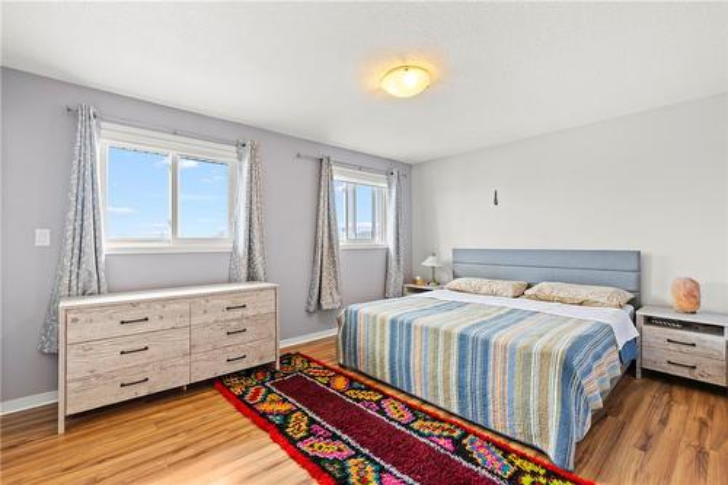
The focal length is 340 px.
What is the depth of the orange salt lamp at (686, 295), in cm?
277.1
